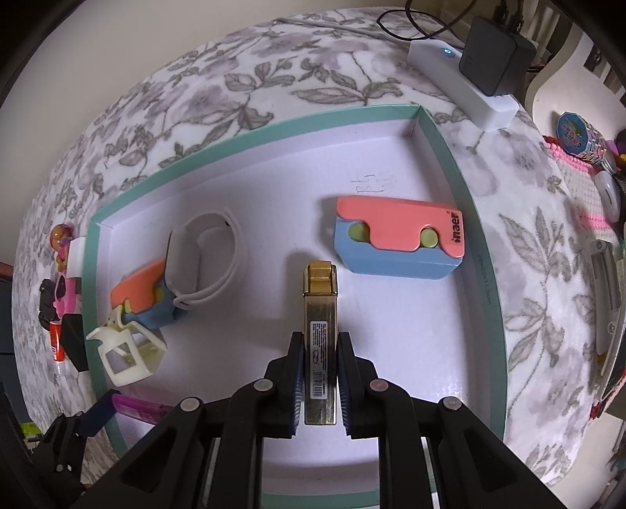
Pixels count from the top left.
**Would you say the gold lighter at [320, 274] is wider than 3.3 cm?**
no

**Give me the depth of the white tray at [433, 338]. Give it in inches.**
5 in

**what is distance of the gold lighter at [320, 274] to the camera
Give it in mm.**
118 mm

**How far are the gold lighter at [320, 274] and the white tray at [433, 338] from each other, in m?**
0.08 m

